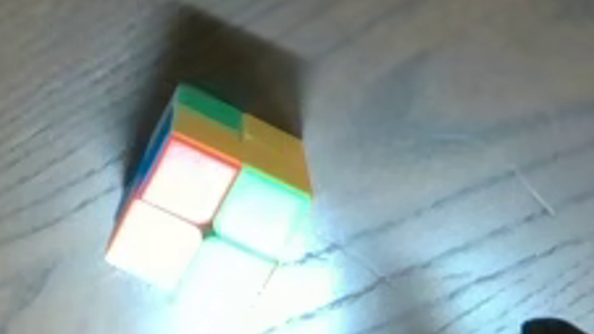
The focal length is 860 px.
To grasp the coloured cube located at (222,182), the gripper must open about 0.052 m.
